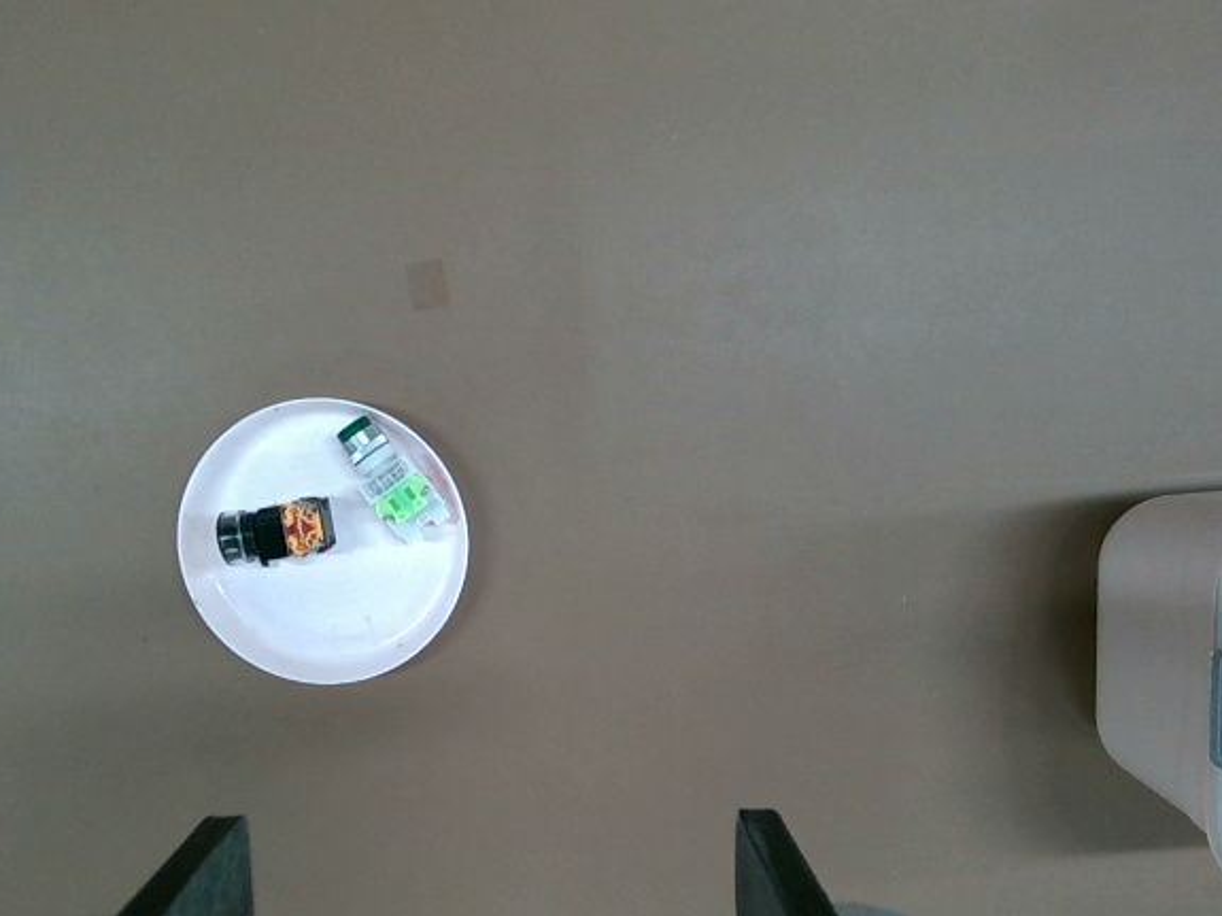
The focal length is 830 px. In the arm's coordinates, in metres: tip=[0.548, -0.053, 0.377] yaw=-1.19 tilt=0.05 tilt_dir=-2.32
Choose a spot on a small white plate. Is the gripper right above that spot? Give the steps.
Small white plate: pixel (343, 615)
Spot straight below the gripper: (523, 537)
Error right in the picture ~ -0.121 m
Error up in the picture ~ -0.050 m
Picture right, in the arm's axes = (cos(yaw), sin(yaw)) = (cos(-1.19), sin(-1.19)) = (0.372, -0.928)
Picture up, in the arm's axes = (-sin(yaw), cos(yaw)) = (0.928, 0.372)
Move = error right * picture right + error up * picture up = -0.121 * (0.372, -0.928) + (-0.050) * (0.928, 0.372) = (-0.091, 0.094) m
New position = tip + move = (0.548, -0.053) + (-0.091, 0.094) = (0.457, 0.041) m
Distance to move = sqrt((-0.091)**2 + 0.094**2) = 0.131 m
Lined up (within 0.02 m)? 0.131 >= 0.02, so no
